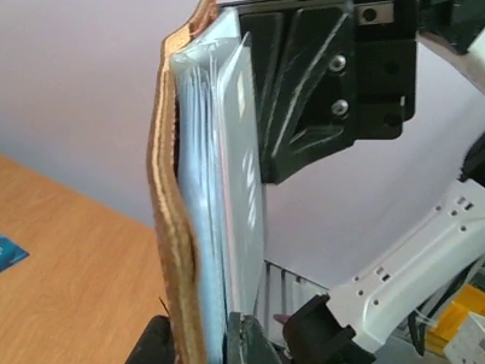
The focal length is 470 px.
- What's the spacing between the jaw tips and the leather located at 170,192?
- The leather located at 170,192 sits 0.035 m from the gripper's fingertips.
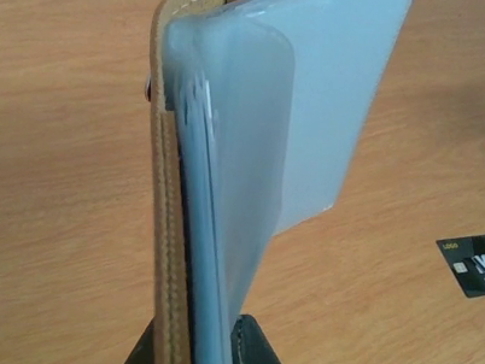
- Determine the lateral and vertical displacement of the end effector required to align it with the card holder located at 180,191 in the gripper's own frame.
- Aiming the tool tip at the card holder located at 180,191 without moving forward requires 0.003 m to the left and 0.040 m up.
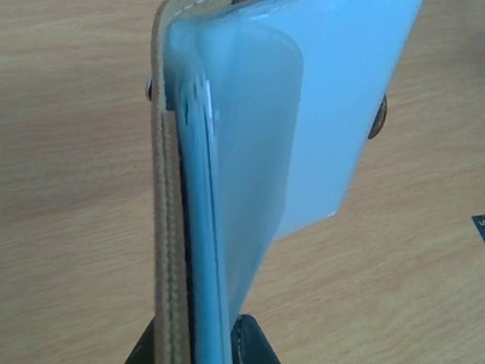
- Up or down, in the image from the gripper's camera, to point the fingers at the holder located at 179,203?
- For the fingers to point right at the holder located at 179,203, the wrist-cam view says move up.
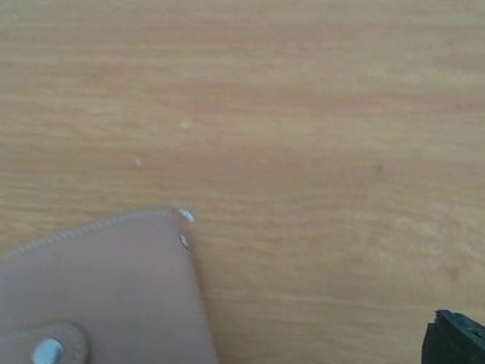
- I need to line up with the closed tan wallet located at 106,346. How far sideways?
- In the left-right direction, the closed tan wallet located at 106,346 is displaced from the claw by 0.032 m to the left.
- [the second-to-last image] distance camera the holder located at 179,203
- Along the camera's viewing axis, the holder located at 179,203 is 0.066 m out.
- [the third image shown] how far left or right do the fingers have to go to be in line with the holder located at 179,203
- Measured left/right from the fingertips, the holder located at 179,203 sits 0.003 m to the left.
